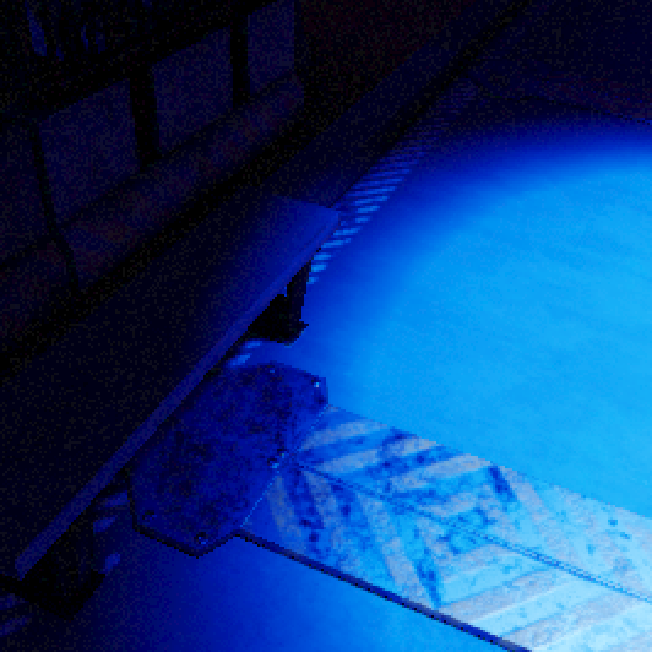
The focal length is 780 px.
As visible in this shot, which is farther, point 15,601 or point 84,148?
point 84,148

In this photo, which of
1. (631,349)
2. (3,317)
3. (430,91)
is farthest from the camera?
(430,91)

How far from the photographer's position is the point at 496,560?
3244 millimetres

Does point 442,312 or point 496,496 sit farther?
point 442,312

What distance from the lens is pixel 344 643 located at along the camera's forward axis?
304 centimetres

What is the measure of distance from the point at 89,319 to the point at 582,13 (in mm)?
7696

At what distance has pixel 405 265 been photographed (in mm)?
4792

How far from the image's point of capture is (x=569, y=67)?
739 centimetres

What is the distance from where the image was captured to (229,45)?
194 inches

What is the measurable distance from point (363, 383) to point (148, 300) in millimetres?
1173

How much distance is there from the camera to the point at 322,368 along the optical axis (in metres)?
4.11

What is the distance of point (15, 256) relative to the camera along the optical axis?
12.9 ft

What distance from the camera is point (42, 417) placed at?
117 inches

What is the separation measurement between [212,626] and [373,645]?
0.59 m

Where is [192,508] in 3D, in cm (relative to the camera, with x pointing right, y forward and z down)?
(-52, 344, 72)

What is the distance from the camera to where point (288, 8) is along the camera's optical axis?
17.8ft

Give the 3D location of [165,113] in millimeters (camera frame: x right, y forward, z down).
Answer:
(-921, 4586, -1267)

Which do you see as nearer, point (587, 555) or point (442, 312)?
point (587, 555)

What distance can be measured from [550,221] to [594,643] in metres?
2.95

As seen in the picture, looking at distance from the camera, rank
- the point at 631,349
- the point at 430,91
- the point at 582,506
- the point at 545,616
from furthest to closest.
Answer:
1. the point at 430,91
2. the point at 631,349
3. the point at 582,506
4. the point at 545,616

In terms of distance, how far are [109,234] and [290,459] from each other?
1.68 metres

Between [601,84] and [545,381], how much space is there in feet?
13.8

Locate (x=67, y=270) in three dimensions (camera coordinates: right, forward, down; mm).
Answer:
(-1333, 4296, -326)
